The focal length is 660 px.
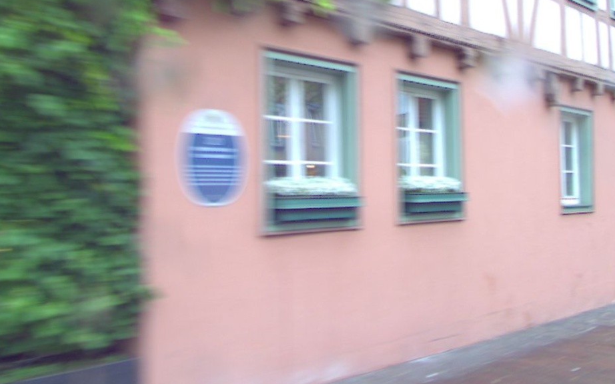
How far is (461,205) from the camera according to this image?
6.60 metres

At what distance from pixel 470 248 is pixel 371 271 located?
62.6 inches

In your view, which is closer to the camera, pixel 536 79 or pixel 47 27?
pixel 47 27

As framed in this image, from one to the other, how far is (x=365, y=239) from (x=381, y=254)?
0.26 meters

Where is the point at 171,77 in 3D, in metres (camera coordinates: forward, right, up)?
(4.20, -0.88, 0.71)

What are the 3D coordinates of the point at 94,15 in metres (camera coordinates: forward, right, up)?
(4.03, -1.33, 1.06)

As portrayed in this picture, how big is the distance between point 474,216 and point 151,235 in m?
3.87

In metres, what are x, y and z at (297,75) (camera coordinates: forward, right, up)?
(5.36, -0.08, 0.91)

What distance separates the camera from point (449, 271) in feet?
21.5

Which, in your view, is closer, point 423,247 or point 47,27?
point 47,27

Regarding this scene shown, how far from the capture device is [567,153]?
374 inches

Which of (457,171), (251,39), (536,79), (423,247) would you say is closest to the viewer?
(251,39)

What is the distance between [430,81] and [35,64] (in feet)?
12.8

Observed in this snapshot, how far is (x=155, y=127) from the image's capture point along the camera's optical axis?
4107 mm

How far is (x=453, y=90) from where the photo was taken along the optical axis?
22.2 feet

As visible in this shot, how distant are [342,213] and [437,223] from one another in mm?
1453

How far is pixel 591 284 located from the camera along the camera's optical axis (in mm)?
9059

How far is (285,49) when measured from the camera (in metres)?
4.97

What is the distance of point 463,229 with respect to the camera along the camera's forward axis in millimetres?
6742

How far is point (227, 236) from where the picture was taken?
455 cm

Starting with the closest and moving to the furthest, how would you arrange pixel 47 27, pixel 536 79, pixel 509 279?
pixel 47 27, pixel 509 279, pixel 536 79

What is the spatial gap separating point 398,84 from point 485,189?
1.76m

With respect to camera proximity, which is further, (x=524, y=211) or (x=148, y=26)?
(x=524, y=211)
